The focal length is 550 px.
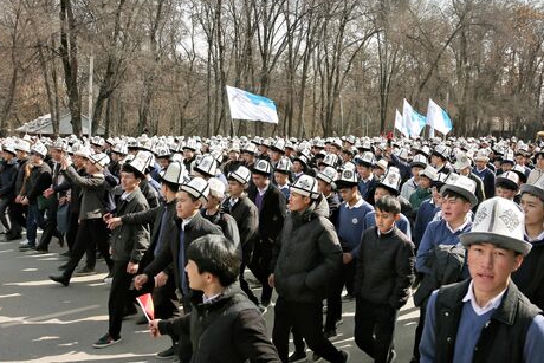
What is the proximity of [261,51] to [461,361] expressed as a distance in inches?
1323

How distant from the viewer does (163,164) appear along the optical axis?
38.5 feet

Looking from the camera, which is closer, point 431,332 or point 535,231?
point 431,332

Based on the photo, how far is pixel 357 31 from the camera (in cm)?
4144

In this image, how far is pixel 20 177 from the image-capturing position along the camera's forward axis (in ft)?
37.9

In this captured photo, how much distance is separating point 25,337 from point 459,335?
5463mm

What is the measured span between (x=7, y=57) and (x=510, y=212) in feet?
99.4

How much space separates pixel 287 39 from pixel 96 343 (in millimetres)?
31146

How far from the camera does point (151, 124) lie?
2165 inches

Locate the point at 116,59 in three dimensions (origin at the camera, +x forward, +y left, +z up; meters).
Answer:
(26.76, 7.46, 5.86)

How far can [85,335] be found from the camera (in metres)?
6.38

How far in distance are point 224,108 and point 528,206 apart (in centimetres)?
3319

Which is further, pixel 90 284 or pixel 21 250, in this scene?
pixel 21 250

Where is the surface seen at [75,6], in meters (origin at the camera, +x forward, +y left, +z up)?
(26.31, 9.25, 8.24)

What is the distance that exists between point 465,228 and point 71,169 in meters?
5.67

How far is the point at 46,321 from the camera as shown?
22.4 feet

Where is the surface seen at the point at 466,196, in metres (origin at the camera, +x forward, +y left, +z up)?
(4.42, -1.60, -0.13)

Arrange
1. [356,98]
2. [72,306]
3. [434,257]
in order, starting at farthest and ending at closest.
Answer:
[356,98] > [72,306] > [434,257]

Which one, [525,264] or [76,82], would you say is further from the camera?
[76,82]

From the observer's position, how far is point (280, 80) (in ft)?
138

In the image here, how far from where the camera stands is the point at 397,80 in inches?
1845

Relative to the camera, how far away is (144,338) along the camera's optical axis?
6.27 meters

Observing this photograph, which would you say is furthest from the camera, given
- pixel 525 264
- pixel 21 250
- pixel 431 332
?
pixel 21 250
